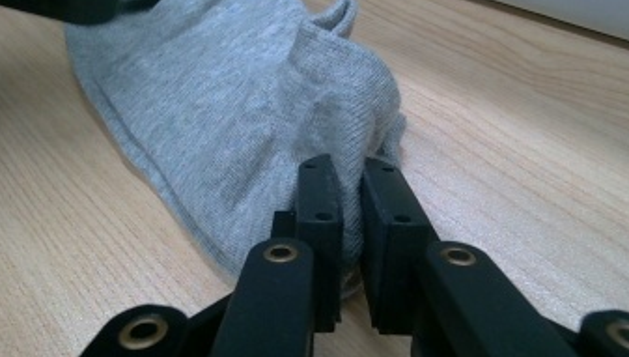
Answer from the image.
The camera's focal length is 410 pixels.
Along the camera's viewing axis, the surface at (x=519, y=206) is 11.3 centimetres out.
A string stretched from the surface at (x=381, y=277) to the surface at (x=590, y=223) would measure 6.9 centimetres.
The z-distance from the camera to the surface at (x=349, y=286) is 9.3 centimetres.
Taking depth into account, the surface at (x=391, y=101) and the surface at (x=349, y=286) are 4.4 centimetres apart.
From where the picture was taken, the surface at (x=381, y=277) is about 7.4 centimetres away.
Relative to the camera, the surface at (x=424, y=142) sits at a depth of 12.8 centimetres.
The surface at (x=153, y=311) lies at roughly 6.1 centimetres from the camera.
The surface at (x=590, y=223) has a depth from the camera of 10.7 centimetres.
